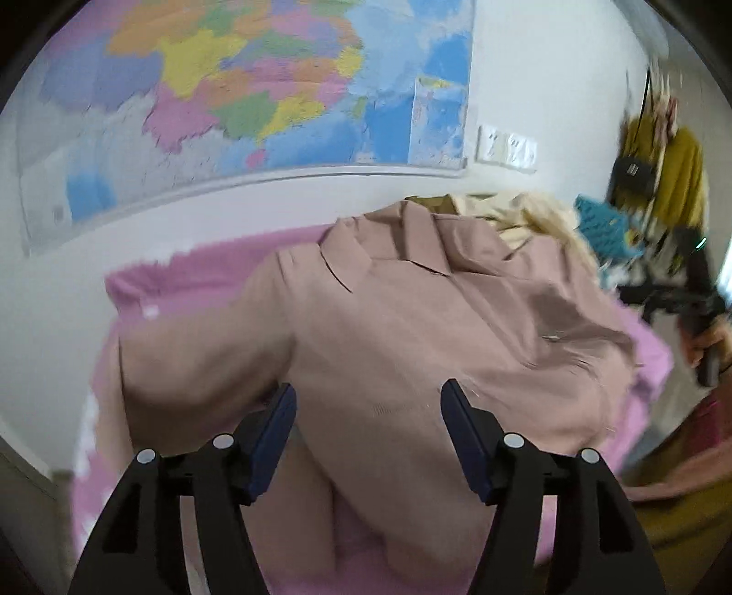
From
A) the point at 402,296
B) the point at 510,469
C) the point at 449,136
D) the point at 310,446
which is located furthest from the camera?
the point at 449,136

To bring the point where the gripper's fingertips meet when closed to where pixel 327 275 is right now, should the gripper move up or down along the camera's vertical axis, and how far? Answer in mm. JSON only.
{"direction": "up", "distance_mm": 86}

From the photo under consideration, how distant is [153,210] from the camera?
331mm

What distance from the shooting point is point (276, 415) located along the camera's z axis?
87 millimetres

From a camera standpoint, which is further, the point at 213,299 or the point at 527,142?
the point at 527,142

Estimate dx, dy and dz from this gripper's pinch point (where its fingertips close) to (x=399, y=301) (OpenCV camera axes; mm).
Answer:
(45, -49, 233)

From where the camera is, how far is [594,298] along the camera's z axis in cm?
40.5

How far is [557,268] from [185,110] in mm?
639

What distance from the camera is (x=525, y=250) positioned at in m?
0.398

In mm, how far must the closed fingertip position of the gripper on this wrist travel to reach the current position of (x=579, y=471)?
99

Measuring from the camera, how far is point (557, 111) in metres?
0.494

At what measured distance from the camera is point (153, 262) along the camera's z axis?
37.5 cm

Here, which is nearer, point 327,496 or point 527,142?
point 327,496

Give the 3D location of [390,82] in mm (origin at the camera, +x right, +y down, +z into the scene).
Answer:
(44, -391, 358)

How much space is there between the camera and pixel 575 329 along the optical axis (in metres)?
0.317

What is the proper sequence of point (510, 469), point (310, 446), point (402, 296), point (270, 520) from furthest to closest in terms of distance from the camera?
1. point (402, 296)
2. point (310, 446)
3. point (270, 520)
4. point (510, 469)

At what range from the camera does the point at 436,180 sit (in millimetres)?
519

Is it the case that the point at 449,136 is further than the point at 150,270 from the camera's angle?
Yes

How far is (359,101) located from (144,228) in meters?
0.409

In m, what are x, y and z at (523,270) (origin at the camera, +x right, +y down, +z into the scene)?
(0.254, -0.069, 0.397)

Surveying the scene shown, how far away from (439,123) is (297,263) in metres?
0.382

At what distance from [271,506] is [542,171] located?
909mm

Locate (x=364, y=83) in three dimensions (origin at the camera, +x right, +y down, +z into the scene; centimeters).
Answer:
(0.0, -37.4, 34.6)

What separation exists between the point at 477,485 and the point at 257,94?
47.9 centimetres

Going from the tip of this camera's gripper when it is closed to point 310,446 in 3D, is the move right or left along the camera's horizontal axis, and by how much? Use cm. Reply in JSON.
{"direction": "left", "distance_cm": 4.6}

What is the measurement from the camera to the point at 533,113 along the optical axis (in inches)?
18.91

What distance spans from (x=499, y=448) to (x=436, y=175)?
559 millimetres
